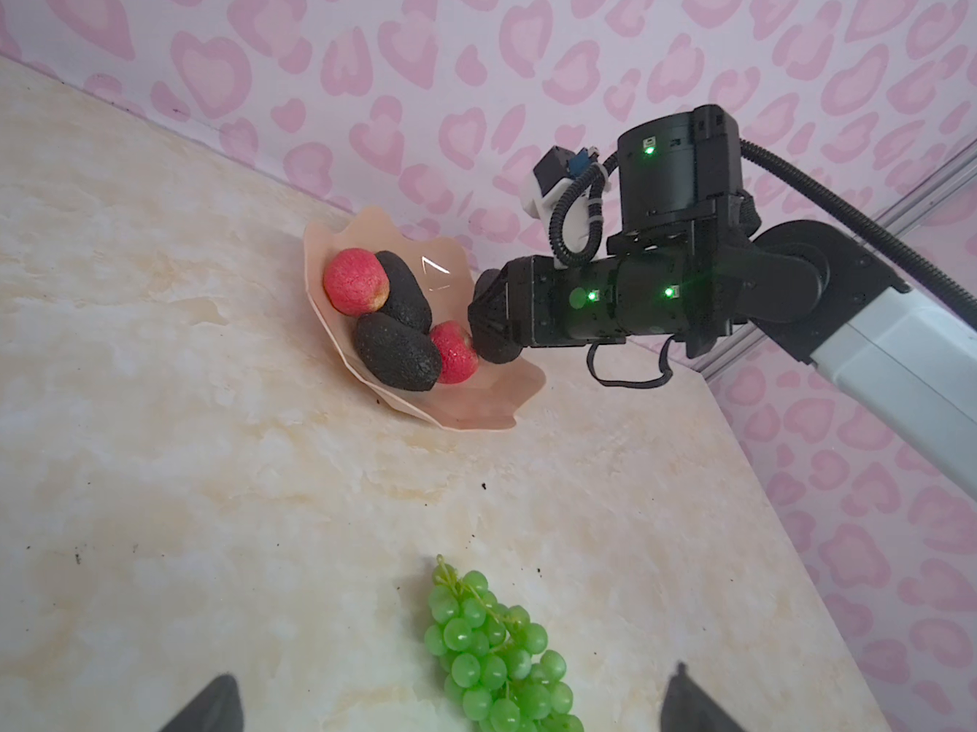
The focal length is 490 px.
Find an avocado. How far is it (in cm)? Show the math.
Pixel: (400, 353)
Endpoints: (354, 332), (437, 377)
Apparent size = √((437 − 354)² + (377 − 332)²) = 94 px
Actual size ≈ 8.5 cm
Depth = focal length × actual size / apparent size = 490 × 8.5 / 94 = 44.3 cm
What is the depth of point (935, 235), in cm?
70.8
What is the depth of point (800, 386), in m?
0.834
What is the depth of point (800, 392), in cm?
83.0
